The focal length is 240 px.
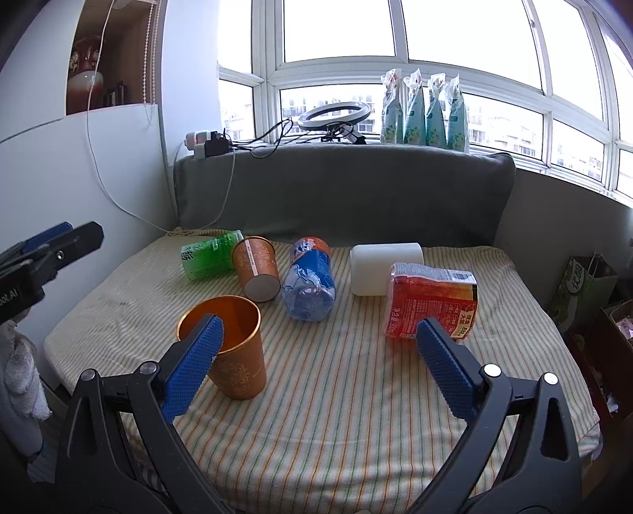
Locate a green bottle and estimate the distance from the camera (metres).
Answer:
(205, 256), 0.396 metres

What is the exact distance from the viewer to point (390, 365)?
236 mm

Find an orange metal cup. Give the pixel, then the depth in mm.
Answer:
(233,356), 167 mm

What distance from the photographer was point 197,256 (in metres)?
0.391

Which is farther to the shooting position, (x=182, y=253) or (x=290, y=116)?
(x=290, y=116)

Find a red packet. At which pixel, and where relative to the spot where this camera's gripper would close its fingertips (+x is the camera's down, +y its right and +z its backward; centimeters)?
(431, 301), offset (1.5, 11.4, -9.6)

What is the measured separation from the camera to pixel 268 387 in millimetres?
220

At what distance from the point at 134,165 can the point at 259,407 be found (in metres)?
0.669

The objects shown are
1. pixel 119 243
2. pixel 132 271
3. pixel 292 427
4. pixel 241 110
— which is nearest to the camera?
pixel 292 427

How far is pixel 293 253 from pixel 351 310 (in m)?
0.123

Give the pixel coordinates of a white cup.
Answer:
(385,269)

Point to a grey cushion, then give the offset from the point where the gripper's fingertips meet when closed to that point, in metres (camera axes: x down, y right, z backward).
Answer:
[344,189], offset (-0.165, 0.056, -0.377)

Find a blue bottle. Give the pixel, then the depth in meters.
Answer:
(310,281), 0.287 meters

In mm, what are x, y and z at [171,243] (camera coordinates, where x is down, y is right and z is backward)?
(-18, -386, -561)

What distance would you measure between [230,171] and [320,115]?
494 millimetres

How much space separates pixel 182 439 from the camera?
0.151m

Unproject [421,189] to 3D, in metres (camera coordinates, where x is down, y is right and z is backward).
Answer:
(-0.126, 0.217, -0.465)

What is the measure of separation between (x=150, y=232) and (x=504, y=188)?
927 mm

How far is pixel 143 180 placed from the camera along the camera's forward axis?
54.9cm

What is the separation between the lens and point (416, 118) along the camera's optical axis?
56.6 centimetres

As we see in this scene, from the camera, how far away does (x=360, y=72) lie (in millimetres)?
1001

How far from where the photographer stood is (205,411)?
187mm

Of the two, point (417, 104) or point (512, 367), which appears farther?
point (417, 104)
